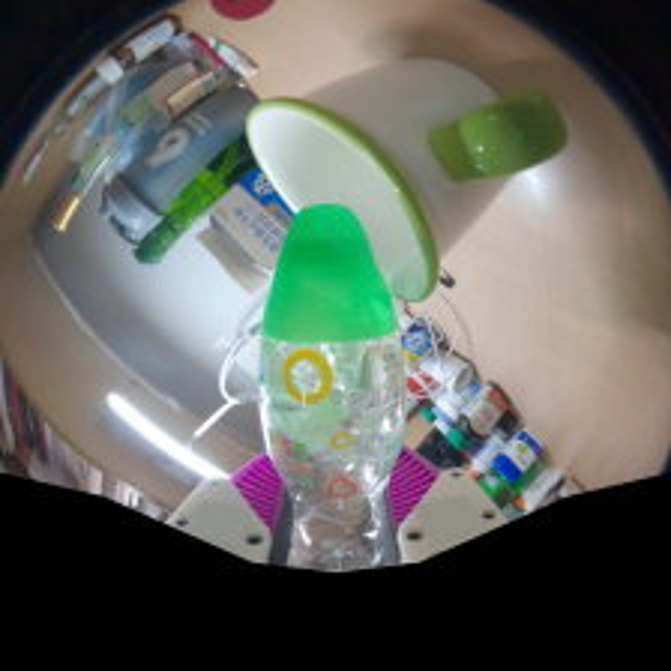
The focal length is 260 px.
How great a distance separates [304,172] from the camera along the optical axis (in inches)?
4.53

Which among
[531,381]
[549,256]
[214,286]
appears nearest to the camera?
[549,256]

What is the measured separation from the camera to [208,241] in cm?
29.3

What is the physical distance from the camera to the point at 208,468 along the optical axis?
33.3 cm

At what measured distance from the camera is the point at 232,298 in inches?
21.19

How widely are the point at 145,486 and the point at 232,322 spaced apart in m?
0.40

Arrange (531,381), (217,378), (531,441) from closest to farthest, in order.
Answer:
1. (531,381)
2. (531,441)
3. (217,378)

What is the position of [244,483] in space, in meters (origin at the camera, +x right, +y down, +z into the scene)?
(-0.039, 0.064, 0.094)

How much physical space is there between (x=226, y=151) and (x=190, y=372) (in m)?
0.49

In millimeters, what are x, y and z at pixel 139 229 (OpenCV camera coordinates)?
(-227, -121, 218)

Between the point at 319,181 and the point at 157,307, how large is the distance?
52.6 cm

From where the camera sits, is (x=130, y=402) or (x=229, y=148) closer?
(x=229, y=148)

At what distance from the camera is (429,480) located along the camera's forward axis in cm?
9.2

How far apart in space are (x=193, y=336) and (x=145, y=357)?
14.5 centimetres

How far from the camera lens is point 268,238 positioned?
29.0 centimetres

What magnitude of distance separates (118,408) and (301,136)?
38.8 cm

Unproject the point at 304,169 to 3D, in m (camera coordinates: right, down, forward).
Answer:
(-0.016, -0.084, 0.114)

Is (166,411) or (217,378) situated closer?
(166,411)

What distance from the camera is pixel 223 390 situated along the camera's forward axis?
34.6cm

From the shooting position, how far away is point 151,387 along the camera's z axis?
0.43 meters

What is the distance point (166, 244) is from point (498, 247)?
15.33 inches

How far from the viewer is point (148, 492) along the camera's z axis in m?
0.22
